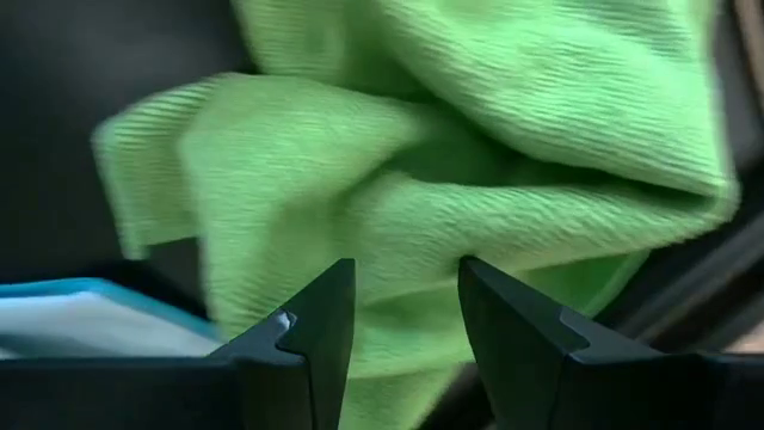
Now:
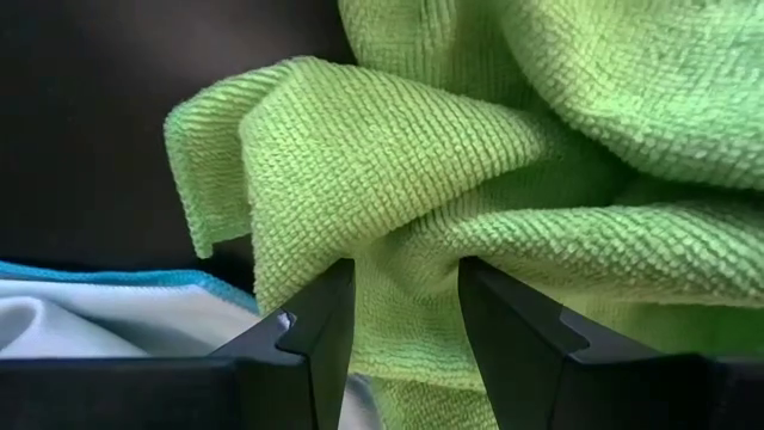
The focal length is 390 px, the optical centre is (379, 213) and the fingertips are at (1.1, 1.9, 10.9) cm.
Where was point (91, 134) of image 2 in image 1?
out of view
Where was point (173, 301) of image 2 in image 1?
[67, 309]
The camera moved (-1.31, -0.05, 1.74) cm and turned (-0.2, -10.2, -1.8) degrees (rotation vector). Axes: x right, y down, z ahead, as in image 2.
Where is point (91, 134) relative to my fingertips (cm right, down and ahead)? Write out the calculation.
Same point in image 1: out of view, so can't triangulate
Depth: about 12.1 cm
Right of the camera: about -9.1 cm
Down from the camera: about -2.5 cm
Offset = (right, down, depth) - fingertips = (-9.1, -2.5, 12.1) - (1.1, 1.9, 10.9) = (-10.2, -4.4, 1.2) cm
Between the fingers? no
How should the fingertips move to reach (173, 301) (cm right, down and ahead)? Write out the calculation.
Same point in image 1: (67, 309)
Lens distortion: small
Without the rotation = (67, 309) rotated by (0.2, 10.2, 1.8) degrees = (165, 289)
Shift in y = 289 - 301 = -12 px
Pixels from centre = 289 - 213 = 76 px
Depth = (focal length * move down - pixels from centre * move ahead) / shift = (390 * (-0.05) - 76 * 1.74) / (-12) = (-19.5 - 132.24) / (-12) = -151.74 / (-12) = 12.6 cm
Right of the camera = (x - centre x) * depth / focal length = (173 - 379) * 12.6 / 390 = -6.7 cm
Down from the camera = (y - centre y) * depth / focal length = (301 - 213) * 12.6 / 390 = 2.8 cm
Offset = (right, down, depth) - fingertips = (-6.7, 2.8, 12.6) - (1.1, 1.9, 10.9) = (-7.8, 0.9, 1.7) cm
Between the fingers? no
